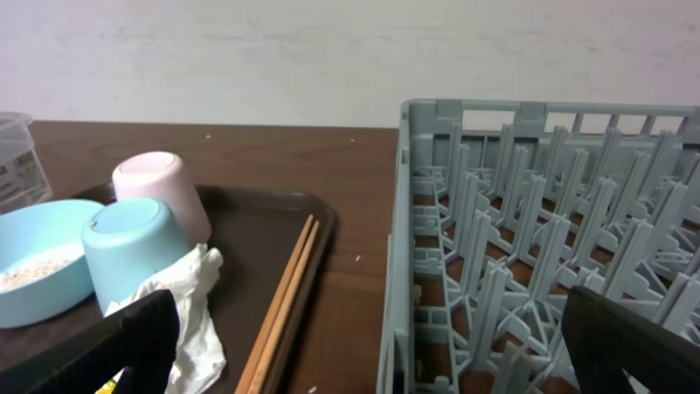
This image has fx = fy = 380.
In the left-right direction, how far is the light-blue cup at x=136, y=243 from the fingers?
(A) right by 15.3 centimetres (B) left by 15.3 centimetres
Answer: B
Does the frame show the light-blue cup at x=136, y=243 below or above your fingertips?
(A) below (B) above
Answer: B
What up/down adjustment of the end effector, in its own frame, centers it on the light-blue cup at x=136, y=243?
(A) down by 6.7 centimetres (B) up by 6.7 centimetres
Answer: A
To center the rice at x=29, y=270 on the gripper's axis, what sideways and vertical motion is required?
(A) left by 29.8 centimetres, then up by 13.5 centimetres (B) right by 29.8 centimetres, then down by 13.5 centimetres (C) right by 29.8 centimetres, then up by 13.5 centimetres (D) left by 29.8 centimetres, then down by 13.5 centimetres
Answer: D
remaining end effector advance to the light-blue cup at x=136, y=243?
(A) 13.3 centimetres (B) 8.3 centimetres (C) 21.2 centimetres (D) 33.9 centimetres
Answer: A
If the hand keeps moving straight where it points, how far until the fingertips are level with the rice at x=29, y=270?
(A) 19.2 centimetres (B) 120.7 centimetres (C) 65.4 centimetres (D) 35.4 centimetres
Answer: A
